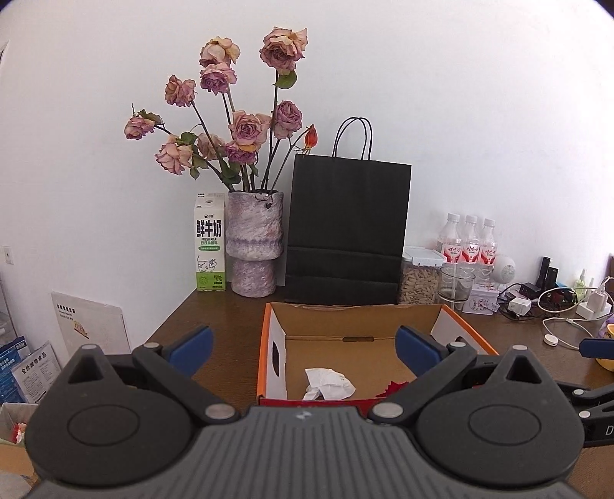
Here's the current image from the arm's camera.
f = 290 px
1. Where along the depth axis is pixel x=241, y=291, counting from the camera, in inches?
25.9 in
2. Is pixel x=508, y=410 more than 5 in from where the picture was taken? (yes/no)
No
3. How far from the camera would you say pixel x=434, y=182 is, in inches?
26.4 in
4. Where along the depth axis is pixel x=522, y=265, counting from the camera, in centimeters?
71.3 cm
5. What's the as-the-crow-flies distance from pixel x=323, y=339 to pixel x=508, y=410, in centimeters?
45.9 cm
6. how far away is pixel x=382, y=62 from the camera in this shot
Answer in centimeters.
59.6 cm
